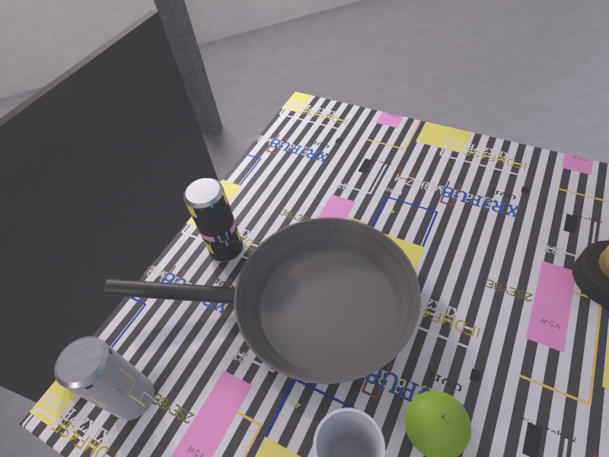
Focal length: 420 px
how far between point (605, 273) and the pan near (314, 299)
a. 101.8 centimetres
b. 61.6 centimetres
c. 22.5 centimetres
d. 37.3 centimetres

d. 37.3 centimetres

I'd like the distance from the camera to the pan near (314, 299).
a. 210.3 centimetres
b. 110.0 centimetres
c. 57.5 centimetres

c. 57.5 centimetres

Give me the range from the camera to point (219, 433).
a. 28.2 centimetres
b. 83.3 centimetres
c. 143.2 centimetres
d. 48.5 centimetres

d. 48.5 centimetres

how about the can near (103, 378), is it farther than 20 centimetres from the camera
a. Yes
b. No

a. Yes

